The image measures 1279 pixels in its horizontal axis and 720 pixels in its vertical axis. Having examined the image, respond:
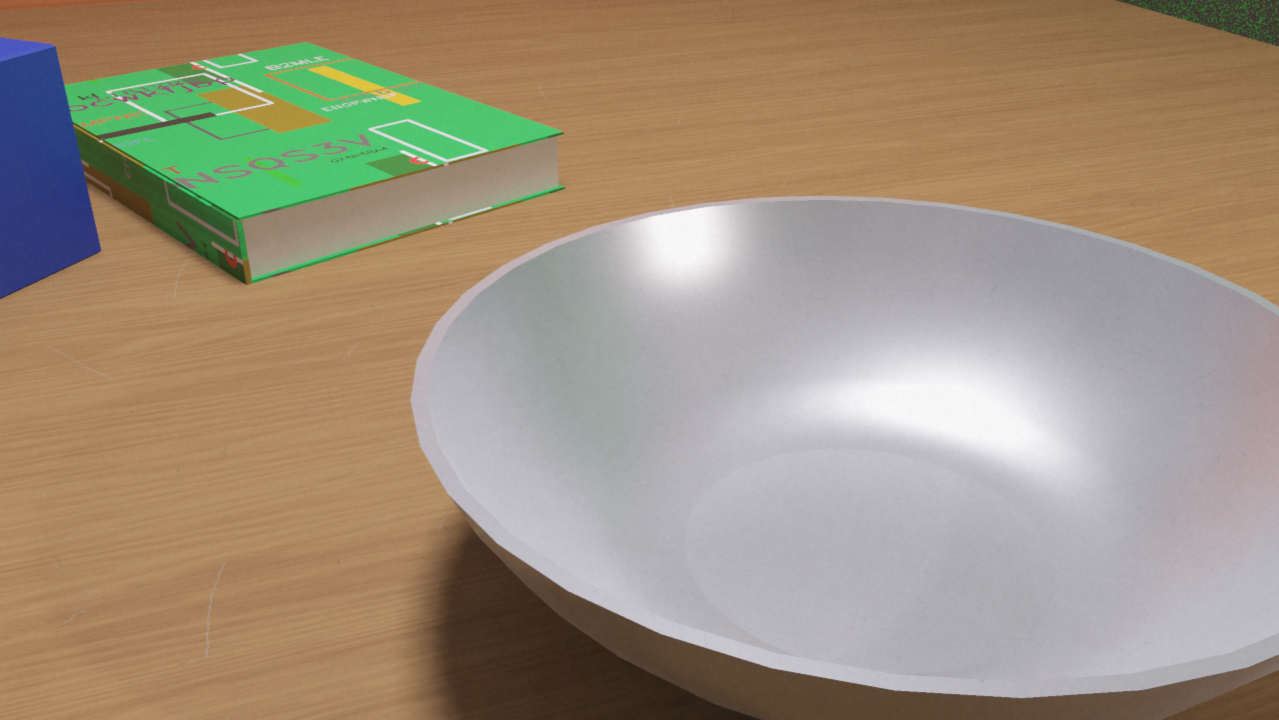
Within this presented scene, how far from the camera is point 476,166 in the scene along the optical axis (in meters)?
0.43

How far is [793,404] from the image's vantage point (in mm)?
300

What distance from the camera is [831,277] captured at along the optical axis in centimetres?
31.1

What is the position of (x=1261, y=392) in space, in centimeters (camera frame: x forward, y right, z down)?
(24.9, 12.9, 0.7)

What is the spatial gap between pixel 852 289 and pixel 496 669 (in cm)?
14.0

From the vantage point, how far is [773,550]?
9.97 inches

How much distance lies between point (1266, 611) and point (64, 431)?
0.27 m

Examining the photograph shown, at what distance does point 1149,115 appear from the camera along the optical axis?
0.55m

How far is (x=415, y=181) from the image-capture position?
16.28 inches

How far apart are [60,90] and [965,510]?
30.1 cm

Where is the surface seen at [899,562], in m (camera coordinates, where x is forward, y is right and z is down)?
(0.250, 0.054, 0.042)

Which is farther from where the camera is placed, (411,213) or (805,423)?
(411,213)

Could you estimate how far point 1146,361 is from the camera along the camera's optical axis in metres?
0.28

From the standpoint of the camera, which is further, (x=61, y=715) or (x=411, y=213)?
(x=411, y=213)

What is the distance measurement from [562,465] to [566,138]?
28.3cm

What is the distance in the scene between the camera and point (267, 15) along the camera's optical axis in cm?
72.8

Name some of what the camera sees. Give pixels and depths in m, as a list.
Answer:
- bowl [875, 458]: 0.285 m

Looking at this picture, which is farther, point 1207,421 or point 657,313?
point 657,313
